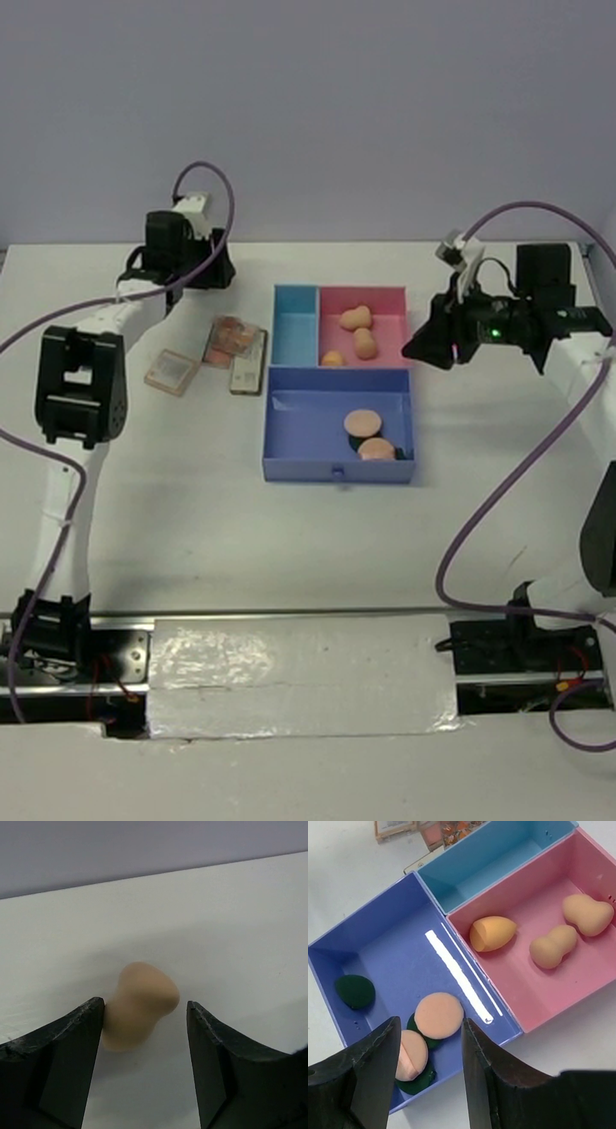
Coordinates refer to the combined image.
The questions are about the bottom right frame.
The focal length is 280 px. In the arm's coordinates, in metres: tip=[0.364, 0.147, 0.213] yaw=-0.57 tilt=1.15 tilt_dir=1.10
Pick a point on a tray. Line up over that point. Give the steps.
Tray: at (505, 856)
Going straight down, the gripper lands at: (473, 1045)
Offset right in the picture ≈ 0.052 m
Offset up in the picture ≈ 0.251 m
Picture right, in the arm's axes = (cos(yaw), sin(yaw)) = (cos(-0.57), sin(-0.57)) = (0.842, -0.540)
Picture up, in the arm's axes = (-sin(yaw), cos(yaw)) = (0.540, 0.842)
Move = offset right × picture right + offset up × picture up = 0.052 × (0.842, -0.540) + 0.251 × (0.540, 0.842) = (0.179, 0.183) m
New position = tip + move = (0.364, 0.147) + (0.179, 0.183) = (0.543, 0.330) m
Distance to move = √(0.179² + 0.183²) = 0.256 m
Lined up to begin with (within 0.02 m)? 0.256 ≥ 0.02, so no
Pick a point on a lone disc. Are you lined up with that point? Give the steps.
Lone disc: at (355, 991)
Going straight down, the gripper lands at: (473, 1045)
Offset right in the picture ≈ -0.148 m
Offset up in the picture ≈ 0.069 m
Picture right, in the arm's axes = (cos(yaw), sin(yaw)) = (cos(-0.57), sin(-0.57)) = (0.842, -0.540)
Picture up, in the arm's axes = (-sin(yaw), cos(yaw)) = (0.540, 0.842)
Move = offset right × picture right + offset up × picture up = -0.148 × (0.842, -0.540) + 0.069 × (0.540, 0.842) = (-0.087, 0.138) m
New position = tip + move = (0.364, 0.147) + (-0.087, 0.138) = (0.277, 0.285) m
Distance to move = √((-0.087)² + 0.138²) = 0.163 m
Lined up (within 0.02 m)? 0.163 ≥ 0.02, so no
